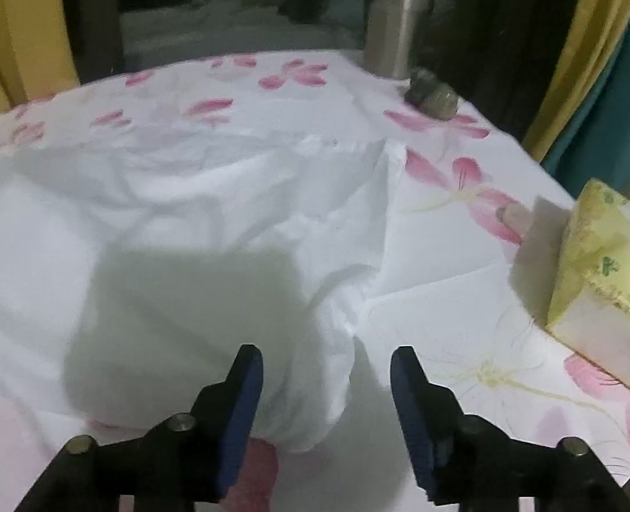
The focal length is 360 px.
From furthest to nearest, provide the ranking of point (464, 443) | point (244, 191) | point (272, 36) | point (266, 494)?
point (272, 36) > point (244, 191) > point (266, 494) > point (464, 443)

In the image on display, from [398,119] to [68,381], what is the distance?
31.7 cm

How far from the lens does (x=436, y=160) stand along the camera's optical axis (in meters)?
0.26

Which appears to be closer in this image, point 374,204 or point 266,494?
point 266,494

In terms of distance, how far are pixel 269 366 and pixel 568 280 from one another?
14.6 centimetres

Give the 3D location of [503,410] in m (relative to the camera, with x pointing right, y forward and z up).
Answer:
(0.083, 0.132, -0.068)

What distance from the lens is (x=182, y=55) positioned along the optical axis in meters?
0.56

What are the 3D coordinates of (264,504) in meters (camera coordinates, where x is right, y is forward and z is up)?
(-0.019, 0.105, -0.089)

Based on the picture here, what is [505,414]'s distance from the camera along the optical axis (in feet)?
0.42

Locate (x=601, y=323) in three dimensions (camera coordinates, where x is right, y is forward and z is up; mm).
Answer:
(142, 133, -33)

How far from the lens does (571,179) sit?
620 mm

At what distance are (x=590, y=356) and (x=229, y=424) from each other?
0.594 feet

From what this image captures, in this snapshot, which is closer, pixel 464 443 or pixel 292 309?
pixel 464 443

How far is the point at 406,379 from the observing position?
97 millimetres

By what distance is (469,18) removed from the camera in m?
0.71

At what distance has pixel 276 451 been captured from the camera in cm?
12.0

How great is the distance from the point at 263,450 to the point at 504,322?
5.16 inches

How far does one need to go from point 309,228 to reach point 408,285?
0.06m

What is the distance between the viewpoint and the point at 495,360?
0.488 feet

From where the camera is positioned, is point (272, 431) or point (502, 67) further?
point (502, 67)

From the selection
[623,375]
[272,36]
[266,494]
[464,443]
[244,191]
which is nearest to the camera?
[464,443]

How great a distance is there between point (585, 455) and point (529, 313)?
0.410ft

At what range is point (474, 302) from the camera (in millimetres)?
171
